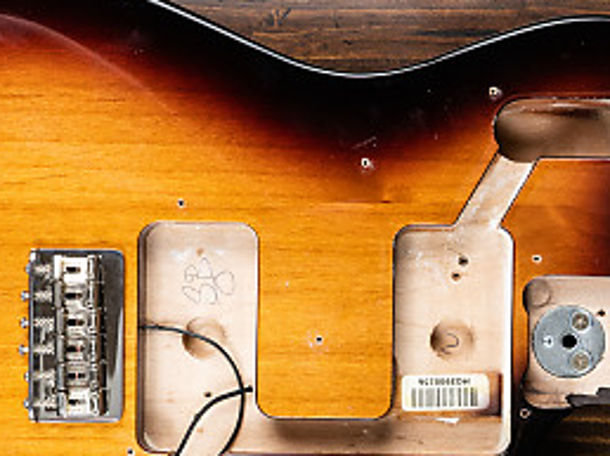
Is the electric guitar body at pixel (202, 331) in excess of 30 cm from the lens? yep
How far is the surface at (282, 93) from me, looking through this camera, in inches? 19.8 in
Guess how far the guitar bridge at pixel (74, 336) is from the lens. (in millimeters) 503 mm
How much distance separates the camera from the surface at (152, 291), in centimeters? 51.0 cm
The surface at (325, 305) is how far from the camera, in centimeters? 50.7 cm
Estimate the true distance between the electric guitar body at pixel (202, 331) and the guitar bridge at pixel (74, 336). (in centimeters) 5.3 cm
